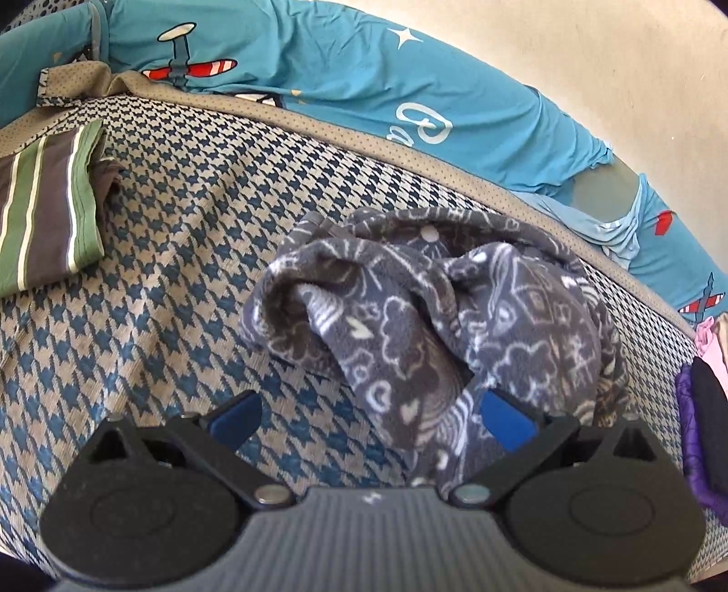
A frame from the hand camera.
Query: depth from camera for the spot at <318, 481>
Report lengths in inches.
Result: 7.0 in.
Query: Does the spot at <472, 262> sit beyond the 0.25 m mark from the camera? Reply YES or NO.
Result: NO.
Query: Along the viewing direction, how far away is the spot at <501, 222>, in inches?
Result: 9.9 in.
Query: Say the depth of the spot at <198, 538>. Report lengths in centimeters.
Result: 4.4 cm.
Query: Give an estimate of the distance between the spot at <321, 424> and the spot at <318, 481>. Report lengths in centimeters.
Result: 3.7 cm.
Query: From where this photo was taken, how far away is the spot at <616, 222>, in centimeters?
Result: 44.8 cm.
